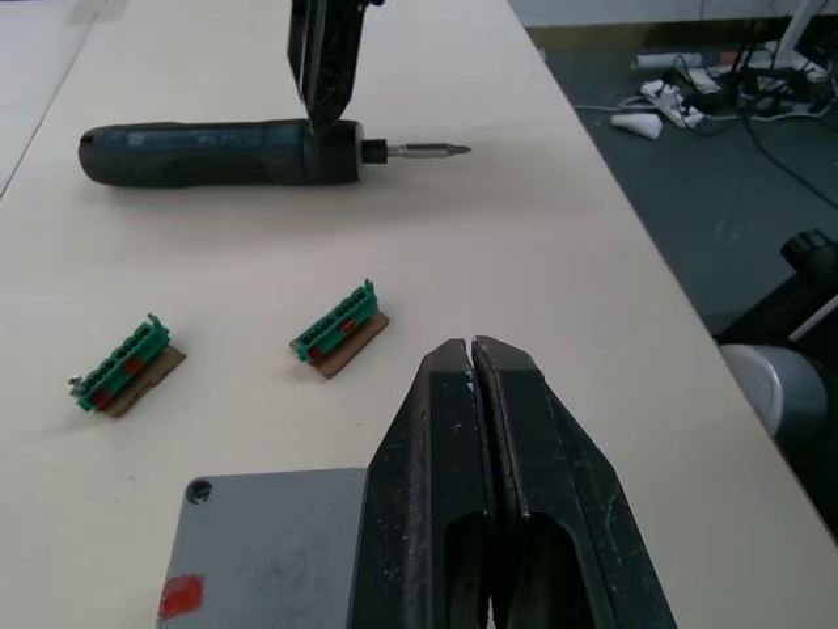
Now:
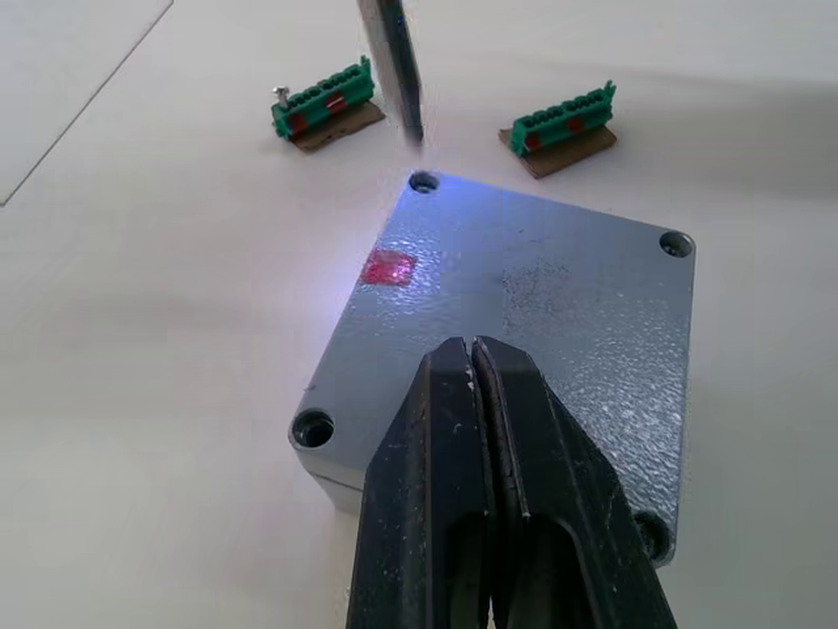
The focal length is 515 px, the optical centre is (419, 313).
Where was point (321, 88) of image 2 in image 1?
[115, 358]
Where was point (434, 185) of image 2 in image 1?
[211, 481]
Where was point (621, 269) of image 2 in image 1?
hidden
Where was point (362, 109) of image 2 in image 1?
[162, 356]
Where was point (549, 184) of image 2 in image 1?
[340, 378]
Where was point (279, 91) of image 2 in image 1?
[73, 381]
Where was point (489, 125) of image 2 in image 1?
[279, 337]
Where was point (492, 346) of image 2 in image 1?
on the gripper
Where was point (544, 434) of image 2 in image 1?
on the gripper
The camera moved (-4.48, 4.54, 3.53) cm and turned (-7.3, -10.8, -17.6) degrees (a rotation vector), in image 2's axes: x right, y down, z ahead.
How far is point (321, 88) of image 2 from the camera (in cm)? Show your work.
Match in image 1: (115, 358)
Lens distortion: small
With the camera's turn undone = (115, 358) rotated by (7.3, 10.8, 17.6) degrees = (241, 219)
Shift in y = 219 − 88 = 131 px
Pixels from centre = 219 − 313 = -94 px
Depth = (focal length × move down − pixels from centre × move ahead) ÷ shift = (515 × 4.54 − (-94) × 3.53) ÷ 131 = (2338.1 − (-331.82)) ÷ 131 = 2669.92 ÷ 131 = 20.4 cm
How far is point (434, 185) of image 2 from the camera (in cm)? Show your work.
Match in image 1: (211, 481)
Lens distortion: small
With the camera's turn undone = (211, 481) rotated by (7.3, 10.8, 17.6) degrees = (292, 354)
Shift in y = 354 − 185 = 169 px
Pixels from centre = 354 − 313 = 41 px
Depth = (focal length × move down − pixels from centre × move ahead) ÷ shift = (515 × 4.54 − 41 × 3.53) ÷ 169 = (2338.1 − 144.73) ÷ 169 = 2193.37 ÷ 169 = 13.0 cm
